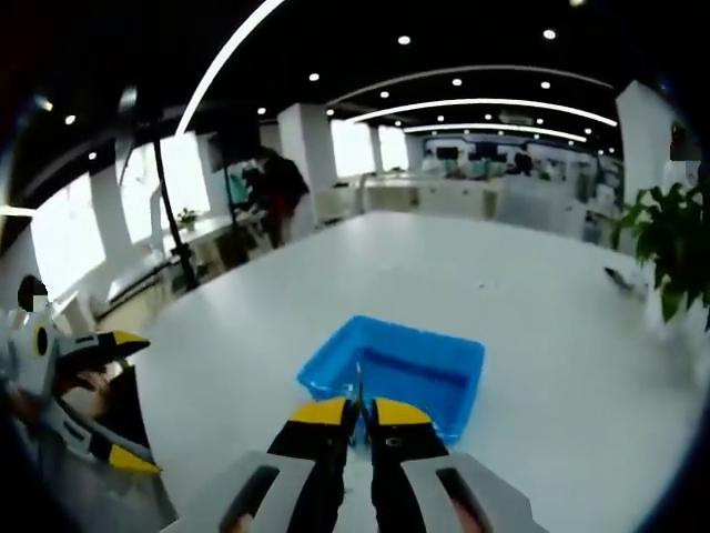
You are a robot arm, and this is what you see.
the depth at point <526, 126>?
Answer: 10.6 feet
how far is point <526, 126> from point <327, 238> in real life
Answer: 18.0 feet
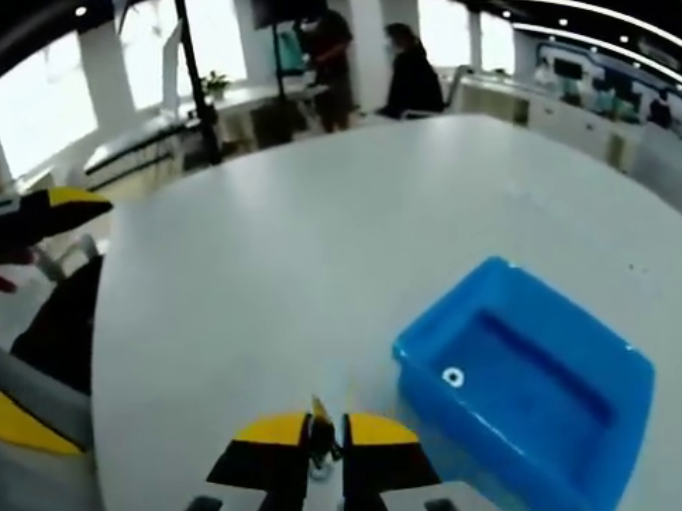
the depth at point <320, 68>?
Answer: 6.5 feet
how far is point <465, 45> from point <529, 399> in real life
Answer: 17.9 feet
